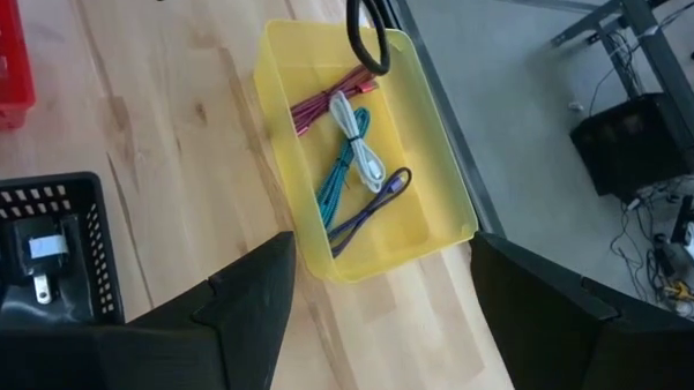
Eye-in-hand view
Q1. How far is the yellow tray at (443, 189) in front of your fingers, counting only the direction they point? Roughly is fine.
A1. 322 millimetres.

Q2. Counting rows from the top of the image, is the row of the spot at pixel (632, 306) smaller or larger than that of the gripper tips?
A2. Larger.

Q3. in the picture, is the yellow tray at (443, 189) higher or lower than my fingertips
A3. Higher.

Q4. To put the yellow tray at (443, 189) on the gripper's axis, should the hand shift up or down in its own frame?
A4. Down.

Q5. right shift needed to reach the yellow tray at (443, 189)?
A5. Yes.

